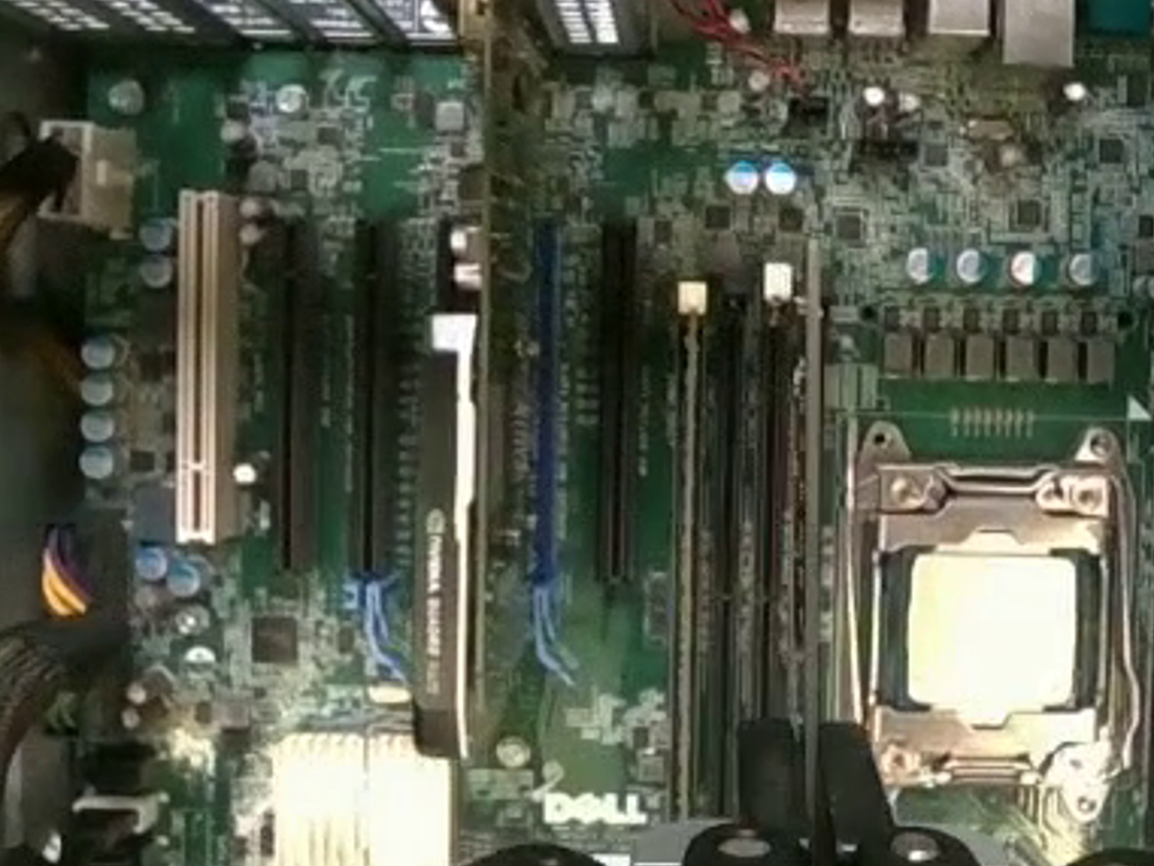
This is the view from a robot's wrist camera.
Query: Counting pixel columns from the left edge, does the CPU socket come before the middle column?
Result: no
Query: If the CPU socket must leave the photo by the nearest side, which way does it travel, right or left?
Result: right
